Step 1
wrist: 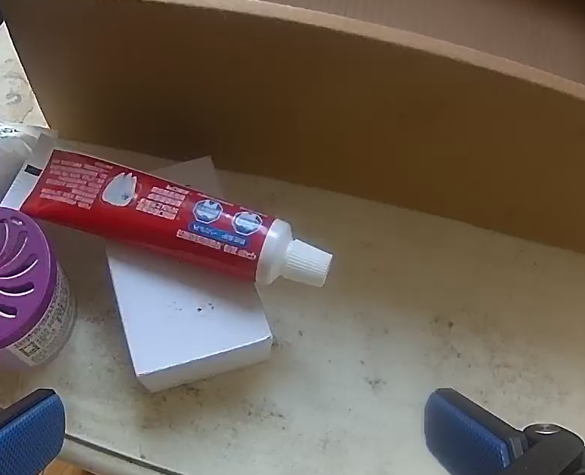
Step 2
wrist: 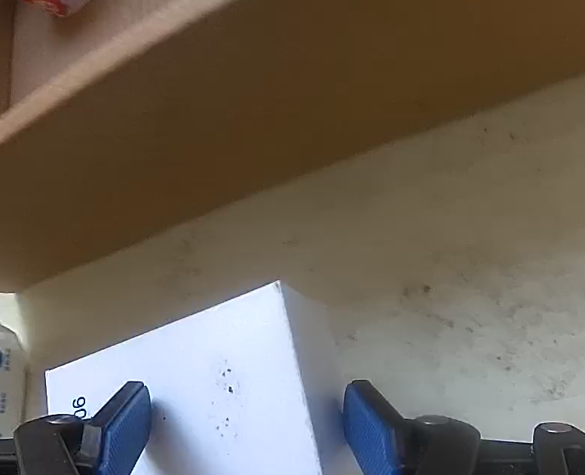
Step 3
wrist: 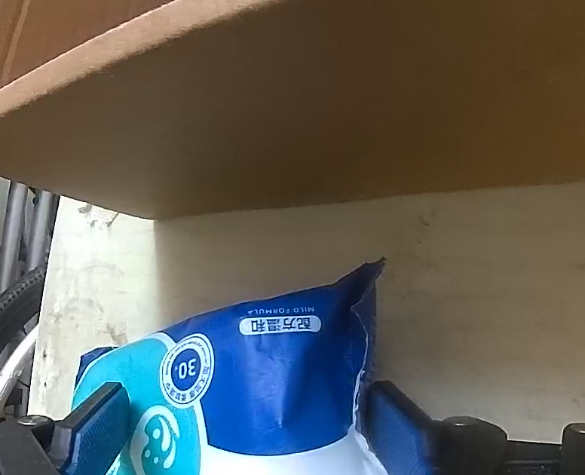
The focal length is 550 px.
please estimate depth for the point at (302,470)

106 mm.

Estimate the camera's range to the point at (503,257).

177 mm.

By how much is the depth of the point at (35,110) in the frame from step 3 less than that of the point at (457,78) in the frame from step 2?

49 mm.

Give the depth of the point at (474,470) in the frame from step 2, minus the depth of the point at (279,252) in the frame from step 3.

-147 mm.

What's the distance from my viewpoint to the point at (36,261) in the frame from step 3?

580 mm.

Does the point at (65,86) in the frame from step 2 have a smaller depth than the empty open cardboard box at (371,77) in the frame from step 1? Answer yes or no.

Yes.

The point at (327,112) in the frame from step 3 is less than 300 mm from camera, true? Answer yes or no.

Yes.

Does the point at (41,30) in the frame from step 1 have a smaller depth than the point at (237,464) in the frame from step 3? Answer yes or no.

No.

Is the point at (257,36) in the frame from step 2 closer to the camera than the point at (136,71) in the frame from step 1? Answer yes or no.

Yes.

